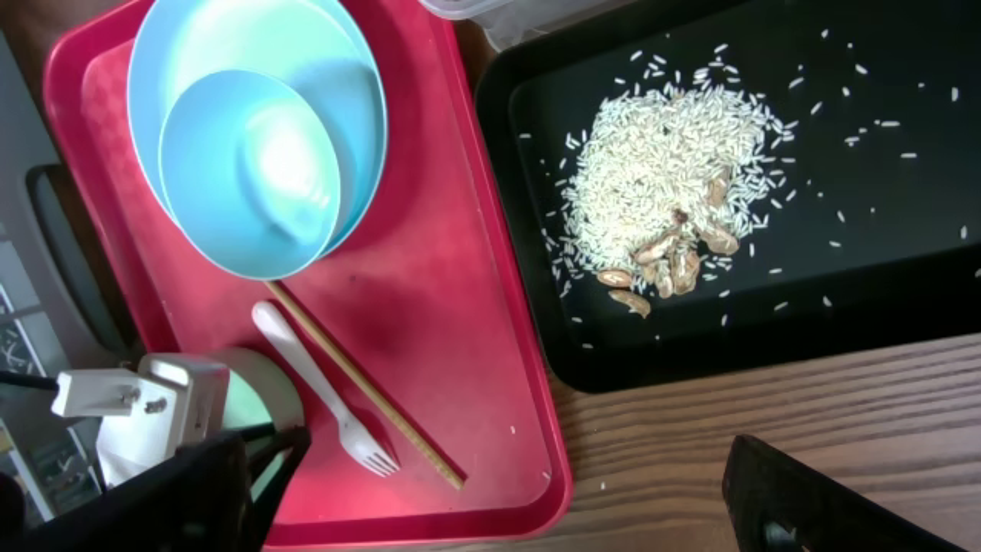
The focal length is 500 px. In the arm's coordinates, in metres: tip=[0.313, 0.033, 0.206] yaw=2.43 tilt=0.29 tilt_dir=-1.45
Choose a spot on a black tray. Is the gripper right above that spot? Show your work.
Black tray: at (900, 285)
Where the gripper would land: (565, 253)
Gap right in the image: about 0.176 m
Gap up in the image: about -0.008 m
Image right, in the arm's axes = (cos(yaw), sin(yaw)) = (cos(2.43), sin(2.43)) = (-0.757, 0.653)
Image up, in the arm's axes = (-sin(yaw), cos(yaw)) = (-0.653, -0.757)
Move = gap right * image right + gap up * image up = 0.176 * (-0.757, 0.653) + (-0.008) * (-0.653, -0.757) = (-0.128, 0.121) m
Target = tip + move = (0.313, 0.033) + (-0.128, 0.121) = (0.185, 0.154) m
Length of the move = sqrt((-0.128)^2 + 0.121^2) = 0.176 m
Lined up (within 0.02 m)? 0.176 >= 0.02, so no
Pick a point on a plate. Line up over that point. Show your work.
Plate: at (295, 39)
Where the gripper would land: (565, 253)
Gap right in the image: about -0.167 m
Gap up in the image: about 0.124 m
Image right, in the arm's axes = (cos(yaw), sin(yaw)) = (cos(2.43), sin(2.43)) = (-0.757, 0.653)
Image up, in the arm's axes = (-sin(yaw), cos(yaw)) = (-0.653, -0.757)
Move = gap right * image right + gap up * image up = -0.167 * (-0.757, 0.653) + 0.124 * (-0.653, -0.757) = (0.045, -0.203) m
Target = tip + move = (0.313, 0.033) + (0.045, -0.203) = (0.358, -0.170) m
Length of the move = sqrt(0.045^2 + (-0.203)^2) = 0.208 m
Lined up before moving (within 0.02 m)? 0.208 >= 0.02, so no
